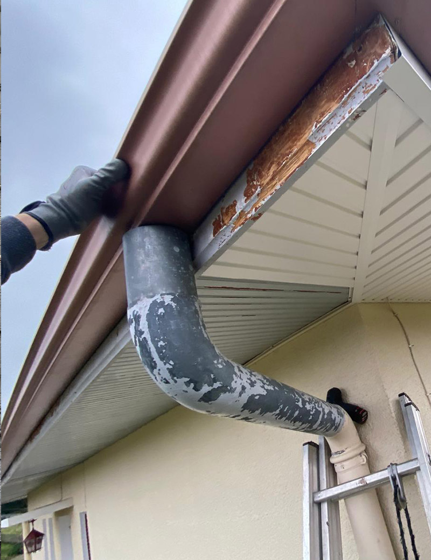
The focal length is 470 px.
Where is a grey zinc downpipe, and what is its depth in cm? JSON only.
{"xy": [193, 347], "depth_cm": 78.9}
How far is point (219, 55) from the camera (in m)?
0.67
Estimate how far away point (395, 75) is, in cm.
62.9
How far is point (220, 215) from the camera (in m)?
0.87
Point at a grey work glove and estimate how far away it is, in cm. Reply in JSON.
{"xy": [77, 200], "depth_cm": 82.5}
